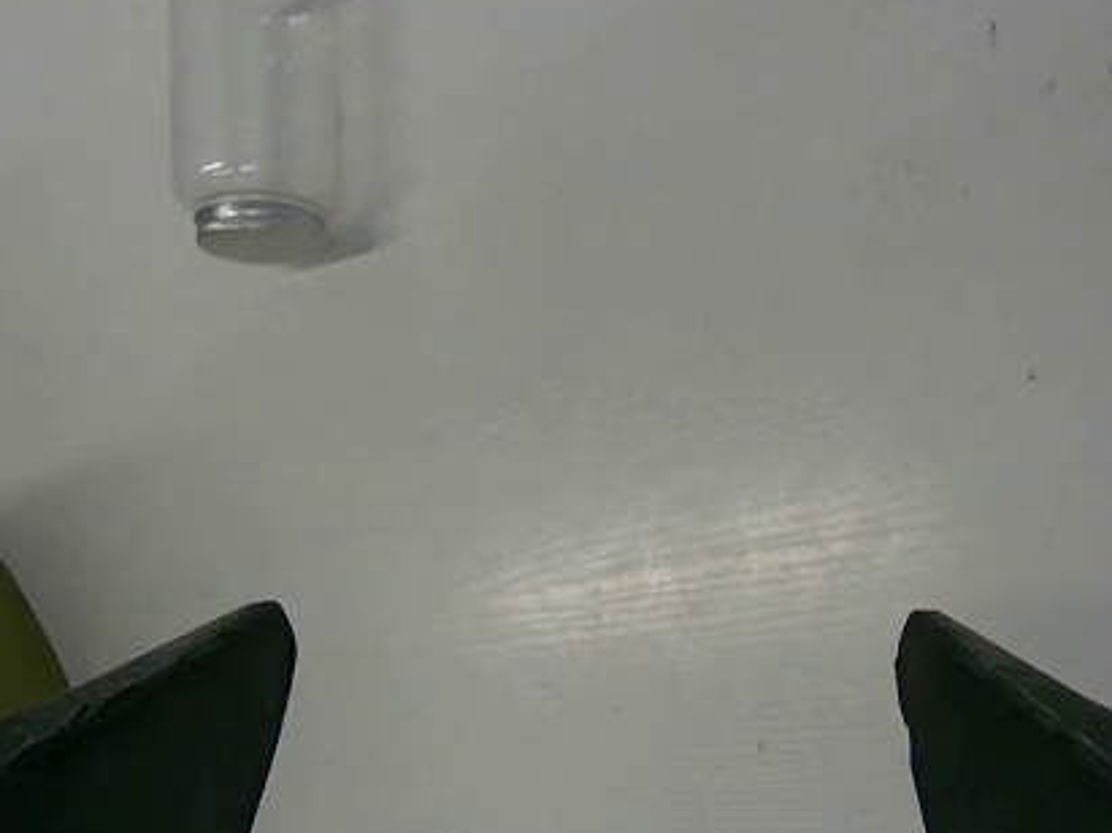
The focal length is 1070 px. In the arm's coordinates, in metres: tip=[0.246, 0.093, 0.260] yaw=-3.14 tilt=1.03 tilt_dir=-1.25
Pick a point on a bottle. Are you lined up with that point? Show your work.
Bottle: pixel (255, 25)
Spot straight below the gripper: (938, 604)
Error right in the picture ≈ -0.282 m
Error up in the picture ≈ 0.249 m
Picture right, in the arm's axes = (cos(yaw), sin(yaw)) = (cos(-3.14), sin(-3.14)) = (-1.000, -0.002)
Picture up, in the arm's axes = (-sin(yaw), cos(yaw)) = (0.002, -1.000)
Move = error right · picture right + error up · picture up = -0.282 · (-1.000, -0.002) + 0.249 · (0.002, -1.000) = (0.282, -0.248) m
Target = tip + move = (0.246, 0.093) + (0.282, -0.248) = (0.528, -0.155) m
Distance to move = √(0.282² + (-0.248)²) = 0.376 m
Lined up (within 0.02 m)? 0.376 ≥ 0.02, so no
